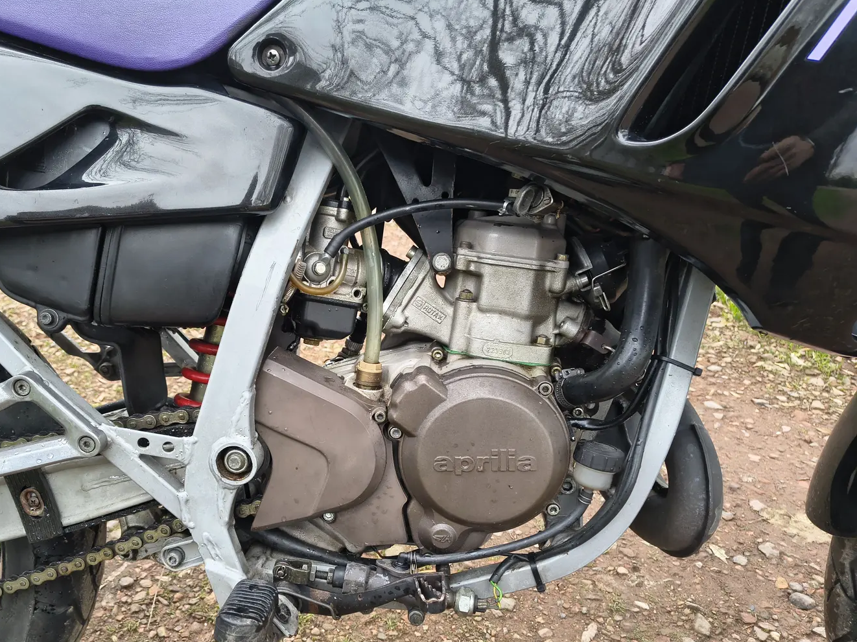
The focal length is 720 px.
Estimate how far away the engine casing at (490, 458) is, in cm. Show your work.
Edges: (475, 365), (475, 547)
Physical span ≈ 16.1 cm
Span in pixels = 547 - 365 = 182 px
Depth = focal length · physical span / span in pixels = 720 · 16.1 / 182 = 63.7 cm
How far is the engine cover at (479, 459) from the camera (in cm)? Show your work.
Edges: (474, 365), (474, 548)
Physical span ≈ 16.1 cm
Span in pixels = 548 - 365 = 183 px
Depth = focal length · physical span / span in pixels = 720 · 16.1 / 183 = 63.3 cm
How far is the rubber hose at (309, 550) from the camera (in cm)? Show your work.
Edges: (263, 530), (368, 566)
Physical span ≈ 10.8 cm
Span in pixels = √((368 - 263)² + (566 - 530)²) = 111 px
Depth = focal length · physical span / span in pixels = 720 · 10.8 / 111 = 70.1 cm
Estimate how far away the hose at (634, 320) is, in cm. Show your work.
Edges: (654, 241), (567, 407)
Physical span ≈ 16.4 cm
Span in pixels = √((654 - 567)² + (407 - 241)²) = 187 px
Depth = focal length · physical span / span in pixels = 720 · 16.4 / 187 = 63.1 cm
